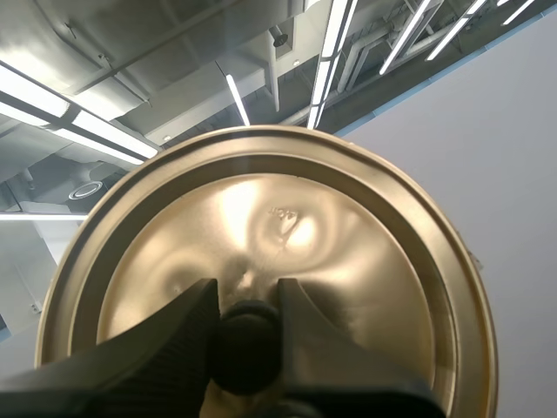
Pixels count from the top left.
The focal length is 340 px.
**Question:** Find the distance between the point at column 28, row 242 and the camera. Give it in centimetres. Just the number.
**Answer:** 303.8

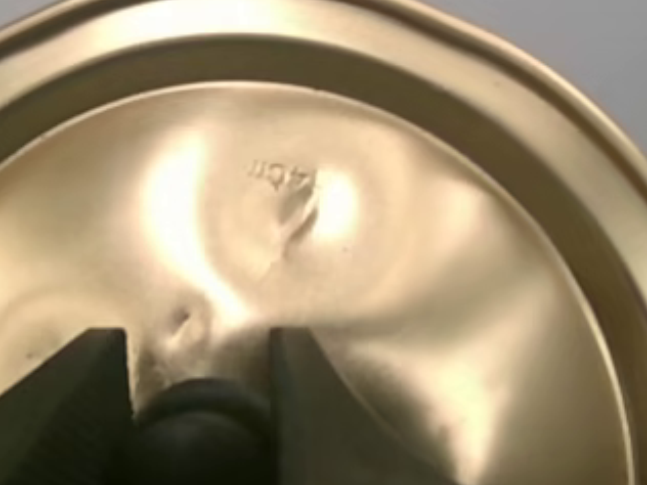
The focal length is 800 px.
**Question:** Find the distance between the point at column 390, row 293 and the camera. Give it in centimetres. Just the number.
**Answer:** 13.7

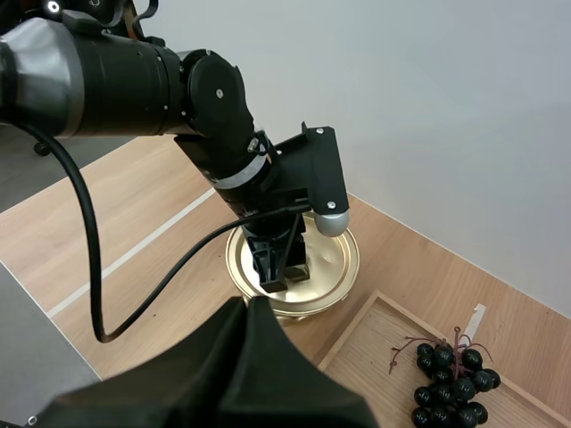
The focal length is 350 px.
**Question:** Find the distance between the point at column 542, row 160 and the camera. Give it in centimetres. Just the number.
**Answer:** 37.2

